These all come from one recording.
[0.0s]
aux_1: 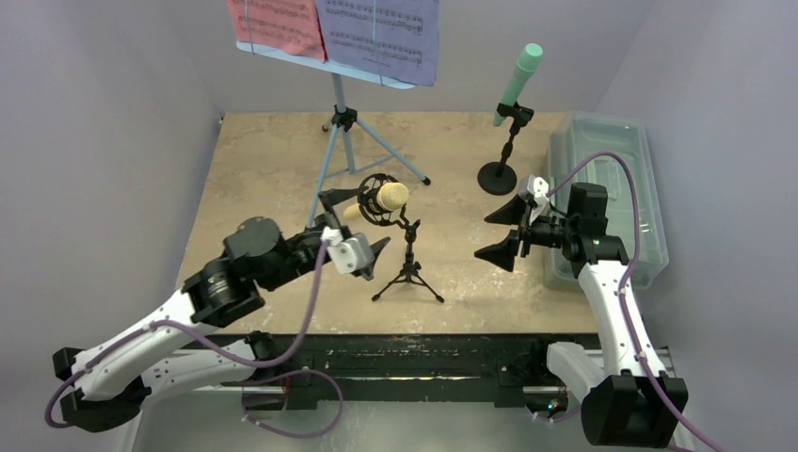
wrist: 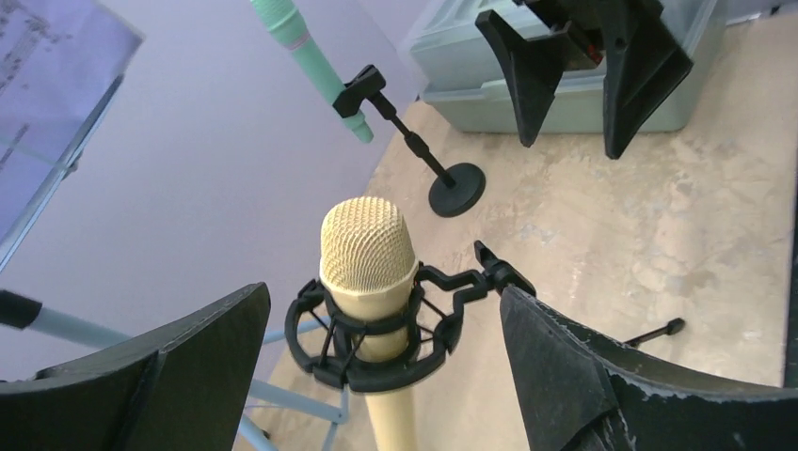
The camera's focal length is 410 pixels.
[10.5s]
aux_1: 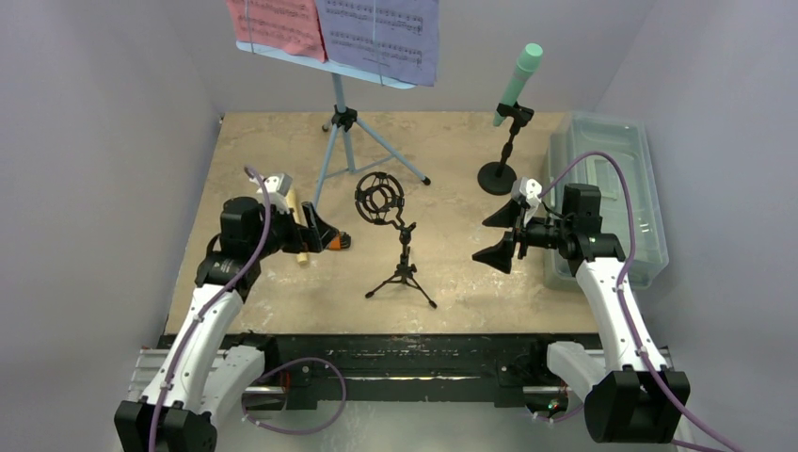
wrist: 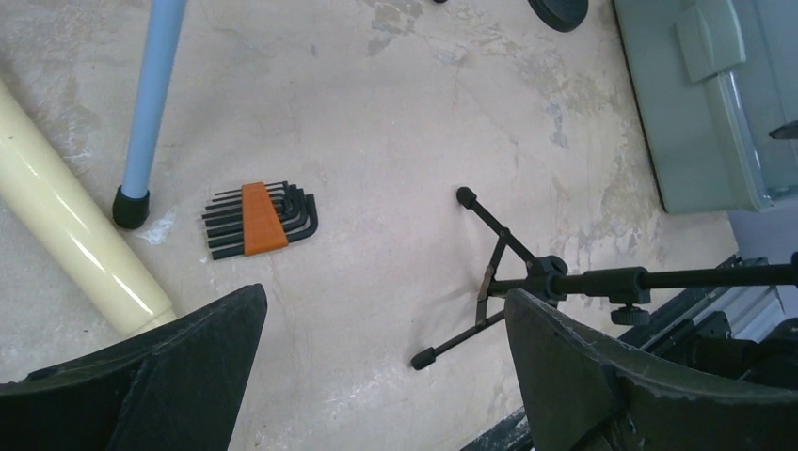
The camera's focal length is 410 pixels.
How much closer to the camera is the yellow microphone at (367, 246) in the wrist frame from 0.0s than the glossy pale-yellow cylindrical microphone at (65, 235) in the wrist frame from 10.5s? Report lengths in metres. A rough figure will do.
0.03

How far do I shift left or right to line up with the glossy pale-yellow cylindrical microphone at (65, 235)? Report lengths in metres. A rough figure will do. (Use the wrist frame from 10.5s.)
0.18 left

